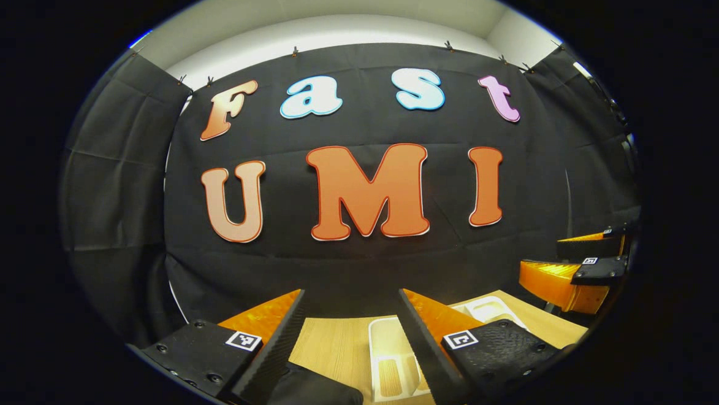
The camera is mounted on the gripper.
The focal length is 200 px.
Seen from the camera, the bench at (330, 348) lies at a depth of 44.8 centimeters.
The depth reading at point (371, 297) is 61.7 centimeters.
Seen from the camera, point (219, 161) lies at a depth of 60.7 centimeters.
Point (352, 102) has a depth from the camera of 58.6 centimeters.
